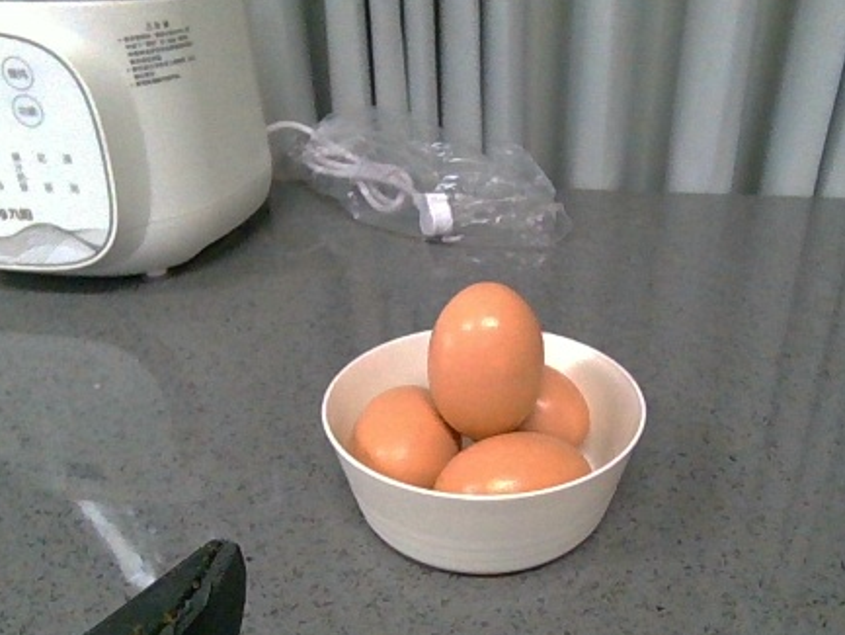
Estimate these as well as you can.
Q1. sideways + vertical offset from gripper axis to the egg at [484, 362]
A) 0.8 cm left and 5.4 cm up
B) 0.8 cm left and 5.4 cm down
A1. B) 0.8 cm left and 5.4 cm down

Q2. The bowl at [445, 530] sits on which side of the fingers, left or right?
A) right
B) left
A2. B) left

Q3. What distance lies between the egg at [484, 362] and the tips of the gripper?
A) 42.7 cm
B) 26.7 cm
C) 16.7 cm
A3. C) 16.7 cm

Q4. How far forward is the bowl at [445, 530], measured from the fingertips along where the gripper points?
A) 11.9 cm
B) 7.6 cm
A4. A) 11.9 cm

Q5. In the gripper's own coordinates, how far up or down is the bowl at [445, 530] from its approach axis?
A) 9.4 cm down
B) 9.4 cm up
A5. A) 9.4 cm down

